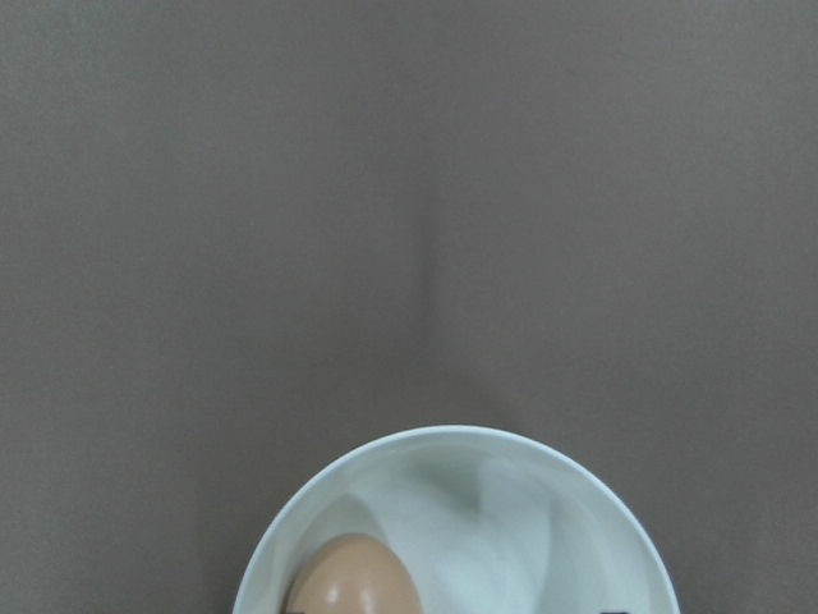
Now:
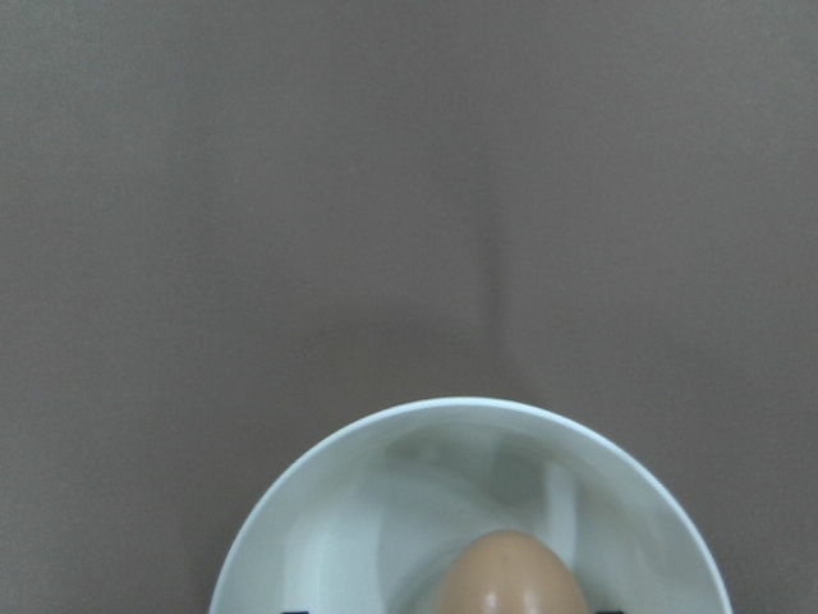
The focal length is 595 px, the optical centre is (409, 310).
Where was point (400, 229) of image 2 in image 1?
[397, 270]
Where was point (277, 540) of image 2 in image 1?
[288, 552]
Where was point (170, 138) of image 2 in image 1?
[186, 182]
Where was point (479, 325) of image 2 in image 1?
[467, 357]
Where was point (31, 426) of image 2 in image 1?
[54, 446]
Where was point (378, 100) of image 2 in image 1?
[378, 152]
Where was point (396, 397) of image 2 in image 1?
[392, 421]
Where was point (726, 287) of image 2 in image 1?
[684, 326]
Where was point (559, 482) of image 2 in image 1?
[536, 499]
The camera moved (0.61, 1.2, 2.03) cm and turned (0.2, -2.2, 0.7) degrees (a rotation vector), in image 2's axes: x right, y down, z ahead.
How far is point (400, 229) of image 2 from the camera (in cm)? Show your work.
In image 1: (397, 270)
Lens distortion: small
With the camera's turn undone = (397, 270) rotated by (-0.2, 2.2, -0.7) degrees = (419, 272)
Disparity in y = 272 − 229 = 43 px
Pixels from centre = 272 − 310 = -38 px
Depth = (focal length × move down − pixels from centre × move ahead) / disparity = (595 × 1.2 − (-38) × 2.03) / 43 = (714 − (-77.14)) / 43 = 791.14 / 43 = 18.4 cm
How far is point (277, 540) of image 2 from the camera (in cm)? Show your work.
In image 1: (288, 552)
Lens distortion: small
With the camera's turn undone = (288, 552) rotated by (-0.2, 2.2, -0.7) degrees = (314, 554)
Disparity in x = 314 − 277 = 37 px
Pixels from centre = 314 − 409 = -95 px
Depth = (focal length × move right − pixels from centre × move ahead) / disparity = (595 × 0.61 − (-95) × 2.03) / 37 = (362.95 − (-192.85)) / 37 = 555.8 / 37 = 15.0 cm
